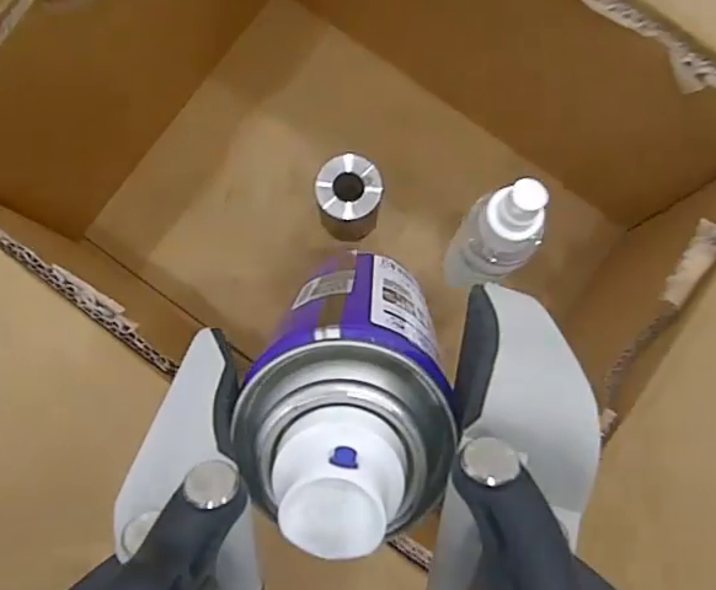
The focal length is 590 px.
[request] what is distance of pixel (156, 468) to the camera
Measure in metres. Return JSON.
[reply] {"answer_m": 0.095}
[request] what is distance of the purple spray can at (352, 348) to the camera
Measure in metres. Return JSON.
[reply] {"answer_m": 0.106}
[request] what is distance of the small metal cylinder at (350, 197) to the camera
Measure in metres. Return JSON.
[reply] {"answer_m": 0.362}
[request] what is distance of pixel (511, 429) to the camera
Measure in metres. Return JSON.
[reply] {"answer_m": 0.093}
